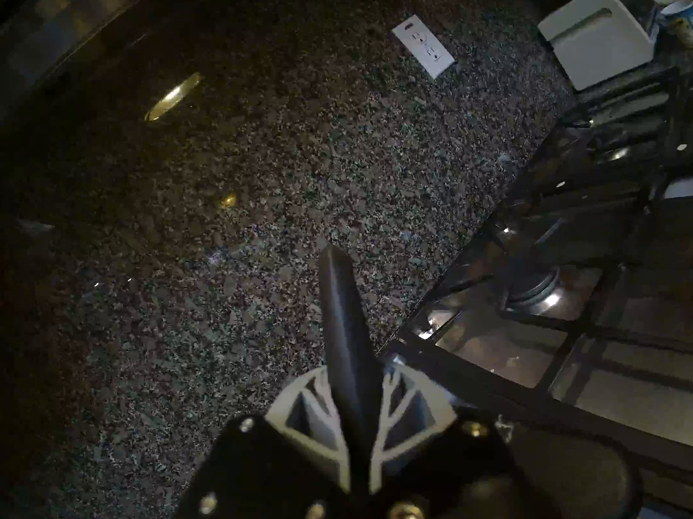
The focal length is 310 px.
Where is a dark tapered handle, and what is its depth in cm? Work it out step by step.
Position in the image: (341, 307)
Opposite edges: (325, 362), (373, 348)
Size in the image = sqrt((373 - 325)^2 + (362 - 348)^2) = 50 px
Real size ≈ 1.7 cm
Distance from the camera = focal length * real size / size in the image = 310 * 1.7 / 50 = 10.5 cm
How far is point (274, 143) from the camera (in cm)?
43.9
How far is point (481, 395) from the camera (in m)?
0.266
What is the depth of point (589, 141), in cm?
43.9
